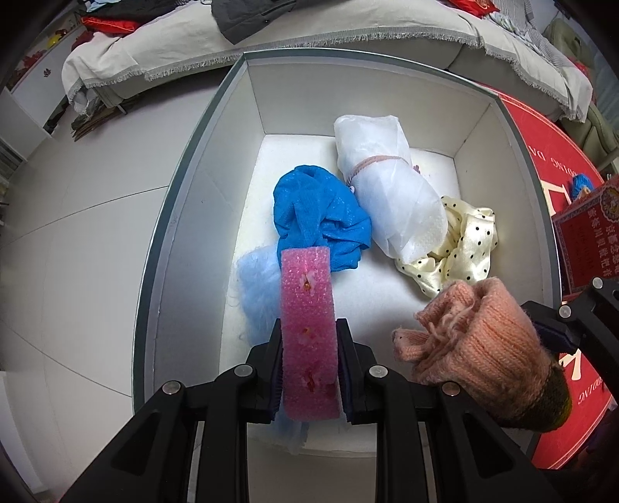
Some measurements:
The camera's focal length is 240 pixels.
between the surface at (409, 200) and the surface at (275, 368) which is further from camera the surface at (409, 200)
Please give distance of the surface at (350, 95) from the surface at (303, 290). 0.157 metres
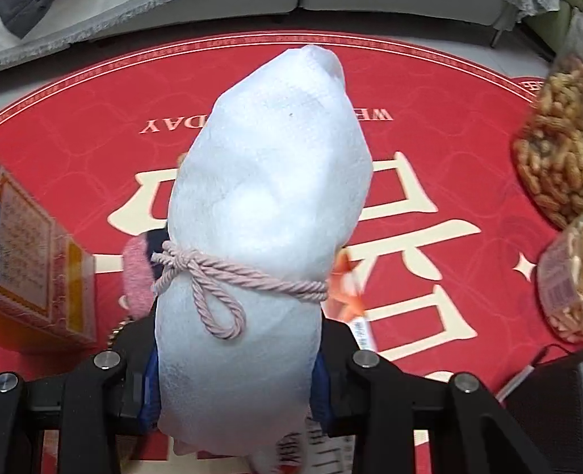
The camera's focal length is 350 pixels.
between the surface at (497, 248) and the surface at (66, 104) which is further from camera the surface at (66, 104)
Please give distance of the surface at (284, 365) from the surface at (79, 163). 0.302 metres
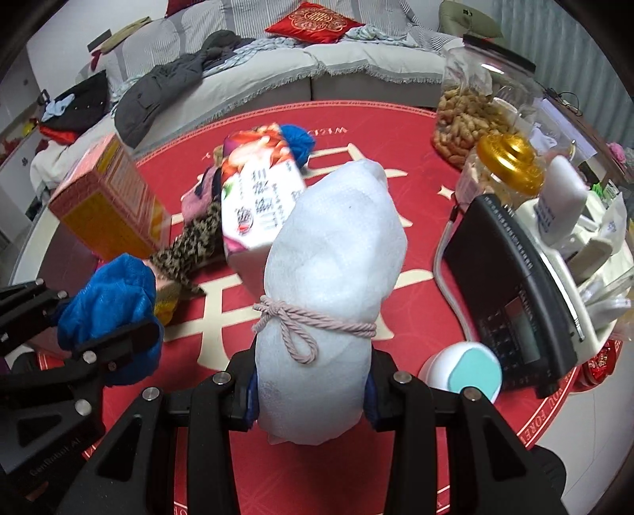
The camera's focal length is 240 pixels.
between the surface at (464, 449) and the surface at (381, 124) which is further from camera the surface at (381, 124)
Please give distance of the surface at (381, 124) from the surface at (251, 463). 0.495 metres
